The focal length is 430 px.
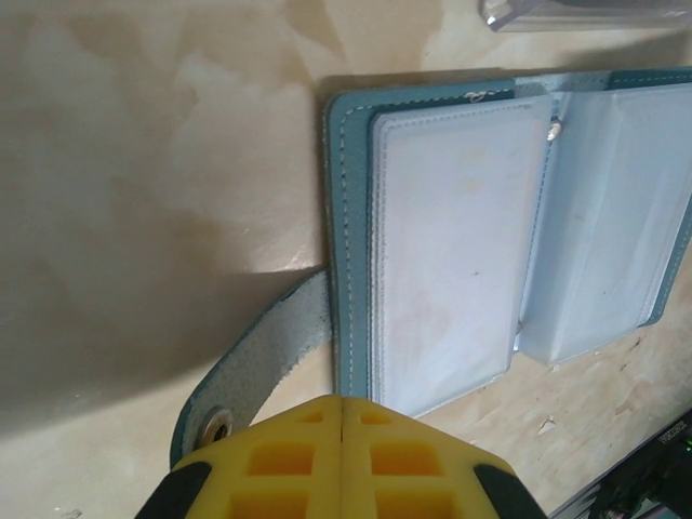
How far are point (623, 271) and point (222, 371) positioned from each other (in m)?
0.14

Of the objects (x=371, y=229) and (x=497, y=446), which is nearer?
(x=371, y=229)

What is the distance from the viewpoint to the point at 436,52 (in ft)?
0.33

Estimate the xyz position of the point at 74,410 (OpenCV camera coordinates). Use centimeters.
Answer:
(-5.5, 3.1, 8.8)

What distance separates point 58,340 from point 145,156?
0.04 meters

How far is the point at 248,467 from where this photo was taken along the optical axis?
67 millimetres

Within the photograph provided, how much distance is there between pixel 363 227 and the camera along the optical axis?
10.2 centimetres

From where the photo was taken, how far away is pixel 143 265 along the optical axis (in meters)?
0.08

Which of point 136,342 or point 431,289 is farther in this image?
point 431,289

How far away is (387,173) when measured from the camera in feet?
0.32

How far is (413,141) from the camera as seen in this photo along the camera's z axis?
0.317 ft

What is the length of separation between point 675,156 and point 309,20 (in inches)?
4.98

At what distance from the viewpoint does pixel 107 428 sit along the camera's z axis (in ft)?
0.31

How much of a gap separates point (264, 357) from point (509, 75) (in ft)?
0.33

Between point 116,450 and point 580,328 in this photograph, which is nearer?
point 116,450

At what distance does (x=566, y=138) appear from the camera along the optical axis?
12.7cm

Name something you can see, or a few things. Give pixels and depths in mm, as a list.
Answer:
- opened card holder (350, 249): 103 mm

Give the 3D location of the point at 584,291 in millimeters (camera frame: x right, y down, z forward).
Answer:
(85, 10, 146)
